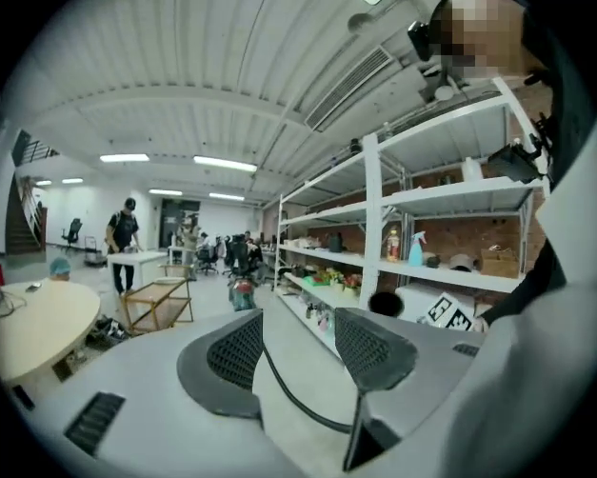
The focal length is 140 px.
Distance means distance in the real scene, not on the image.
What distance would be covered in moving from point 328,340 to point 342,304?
0.45 m

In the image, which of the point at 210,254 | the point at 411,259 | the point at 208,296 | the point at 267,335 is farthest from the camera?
the point at 210,254

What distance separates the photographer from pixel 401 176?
1217mm

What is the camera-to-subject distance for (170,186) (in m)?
4.04

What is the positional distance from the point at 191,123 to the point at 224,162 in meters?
0.93

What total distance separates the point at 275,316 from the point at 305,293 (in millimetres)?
575

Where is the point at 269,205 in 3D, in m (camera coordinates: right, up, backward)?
(-1.131, 1.342, -5.553)

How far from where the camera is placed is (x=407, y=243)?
1206 millimetres

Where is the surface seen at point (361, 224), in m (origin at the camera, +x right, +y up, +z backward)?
(0.826, 0.195, -1.795)

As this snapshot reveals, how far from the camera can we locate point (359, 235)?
6.004ft

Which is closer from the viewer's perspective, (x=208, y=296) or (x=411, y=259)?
(x=411, y=259)

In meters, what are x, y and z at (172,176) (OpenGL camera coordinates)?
(-4.138, 2.057, -3.634)

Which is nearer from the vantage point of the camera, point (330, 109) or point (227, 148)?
point (330, 109)

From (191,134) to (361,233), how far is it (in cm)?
337.7

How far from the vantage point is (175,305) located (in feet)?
3.43

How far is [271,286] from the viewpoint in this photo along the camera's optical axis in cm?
333.0

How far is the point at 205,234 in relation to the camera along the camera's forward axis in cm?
461.7

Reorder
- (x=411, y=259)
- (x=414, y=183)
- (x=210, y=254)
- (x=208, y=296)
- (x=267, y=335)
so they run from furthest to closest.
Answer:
1. (x=210, y=254)
2. (x=208, y=296)
3. (x=267, y=335)
4. (x=414, y=183)
5. (x=411, y=259)

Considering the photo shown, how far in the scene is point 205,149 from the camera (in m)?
2.47

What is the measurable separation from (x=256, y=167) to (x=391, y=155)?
2492 millimetres

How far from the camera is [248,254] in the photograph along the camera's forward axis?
10.490 feet

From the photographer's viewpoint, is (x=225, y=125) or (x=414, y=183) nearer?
(x=414, y=183)

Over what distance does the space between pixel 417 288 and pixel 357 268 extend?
103.9 cm
